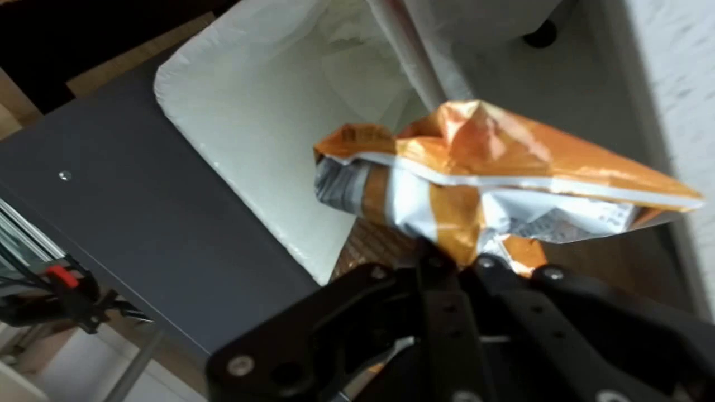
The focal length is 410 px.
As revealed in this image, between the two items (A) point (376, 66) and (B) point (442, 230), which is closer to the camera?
(B) point (442, 230)

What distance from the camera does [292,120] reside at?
0.621 m

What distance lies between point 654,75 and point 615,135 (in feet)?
1.330

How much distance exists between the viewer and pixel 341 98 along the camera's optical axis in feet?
2.470

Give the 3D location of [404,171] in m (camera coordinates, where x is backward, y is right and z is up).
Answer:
(-0.128, 0.014, 0.010)

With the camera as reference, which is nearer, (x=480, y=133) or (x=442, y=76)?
(x=480, y=133)

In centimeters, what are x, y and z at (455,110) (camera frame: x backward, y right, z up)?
(-12.6, 2.9, 2.8)

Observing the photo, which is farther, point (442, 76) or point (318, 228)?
point (318, 228)

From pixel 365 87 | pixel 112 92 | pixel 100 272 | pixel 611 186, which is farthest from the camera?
pixel 365 87

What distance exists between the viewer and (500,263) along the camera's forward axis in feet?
0.421

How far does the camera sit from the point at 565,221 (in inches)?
4.86

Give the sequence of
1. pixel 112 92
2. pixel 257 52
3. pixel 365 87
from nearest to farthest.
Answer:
pixel 112 92
pixel 257 52
pixel 365 87

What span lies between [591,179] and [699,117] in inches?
2.78

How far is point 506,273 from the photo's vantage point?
0.122 meters

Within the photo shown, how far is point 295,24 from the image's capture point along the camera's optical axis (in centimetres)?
52.7

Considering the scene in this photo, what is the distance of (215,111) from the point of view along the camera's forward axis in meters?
0.500

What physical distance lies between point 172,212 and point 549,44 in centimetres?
64.6

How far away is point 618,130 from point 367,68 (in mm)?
467

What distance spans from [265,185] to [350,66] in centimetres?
35.8

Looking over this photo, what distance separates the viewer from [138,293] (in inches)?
14.69

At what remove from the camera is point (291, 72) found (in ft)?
2.145

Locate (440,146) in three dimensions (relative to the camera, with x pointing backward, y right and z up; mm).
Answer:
(-126, 25, 18)
